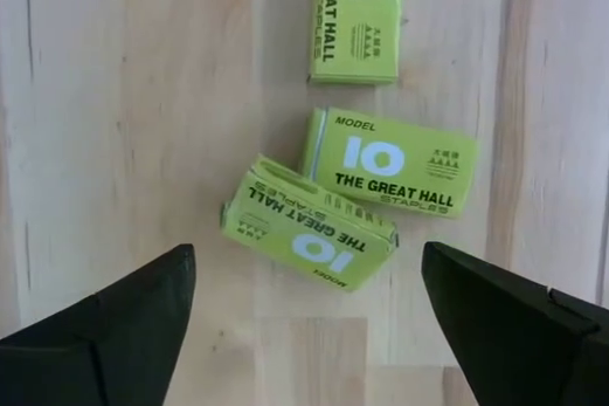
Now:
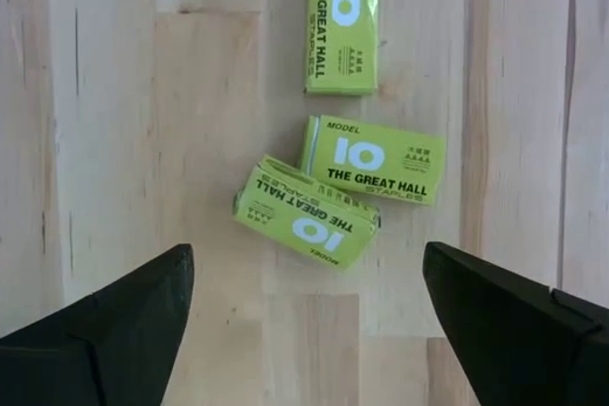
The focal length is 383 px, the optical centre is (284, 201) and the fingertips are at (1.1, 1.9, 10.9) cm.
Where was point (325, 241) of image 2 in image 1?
[332, 261]
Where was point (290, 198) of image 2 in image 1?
[290, 210]
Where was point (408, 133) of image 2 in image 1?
[433, 133]
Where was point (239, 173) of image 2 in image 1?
[227, 175]
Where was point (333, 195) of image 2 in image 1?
[342, 207]
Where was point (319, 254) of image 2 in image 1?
[323, 275]
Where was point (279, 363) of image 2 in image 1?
[274, 394]
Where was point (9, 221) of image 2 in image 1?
out of view
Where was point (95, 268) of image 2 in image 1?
[57, 287]
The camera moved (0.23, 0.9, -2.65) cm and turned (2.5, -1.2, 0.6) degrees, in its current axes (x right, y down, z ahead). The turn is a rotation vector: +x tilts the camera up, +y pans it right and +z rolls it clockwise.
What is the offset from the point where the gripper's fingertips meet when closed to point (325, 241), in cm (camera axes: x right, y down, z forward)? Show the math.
Same point in image 1: (332, 261)
Lens distortion: small
Corrected for the turn = (332, 261) rotated by (-2.5, 1.2, -0.6) degrees = (341, 278)
Shift in y = 278 − 241 = 37 px
Pixels from centre = 278 − 201 = 77 px
Depth = (focal length × move down − pixels from centre × move ahead) ÷ shift = (383 × 0.9 − 77 × (-2.65)) ÷ 37 = (344.7 − (-204.05)) ÷ 37 = 548.75 ÷ 37 = 14.8 cm
Right of the camera = (x − centre x) × depth ÷ focal length = (325 − 284) × 14.8 ÷ 383 = 1.6 cm
Down from the camera = (y − centre y) × depth ÷ focal length = (241 − 201) × 14.8 ÷ 383 = 1.5 cm
Offset = (right, down, depth) − fingertips = (1.6, 1.5, 14.8) − (1.1, 1.9, 10.9) = (0.5, -0.4, 3.9) cm
Would closing now pinch that exact spot? no
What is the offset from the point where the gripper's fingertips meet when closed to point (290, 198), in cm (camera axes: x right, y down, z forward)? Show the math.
Same point in image 1: (290, 210)
Lens distortion: small
Corrected for the turn = (290, 210) rotated by (-2.5, 1.2, -0.6) degrees = (298, 227)
Shift in y = 227 − 198 = 29 px
Pixels from centre = 227 − 201 = 26 px
Depth = (focal length × move down − pixels from centre × move ahead) ÷ shift = (383 × 0.9 − 26 × (-2.65)) ÷ 29 = (344.7 − (-68.9)) ÷ 29 = 413.6 ÷ 29 = 14.3 cm
Right of the camera = (x − centre x) × depth ÷ focal length = (290 − 284) × 14.3 ÷ 383 = 0.2 cm
Down from the camera = (y − centre y) × depth ÷ focal length = (198 − 201) × 14.3 ÷ 383 = -0.1 cm
Offset = (right, down, depth) − fingertips = (0.2, -0.1, 14.3) − (1.1, 1.9, 10.9) = (-0.9, -2.0, 3.4) cm
Would closing now pinch that exact spot? no
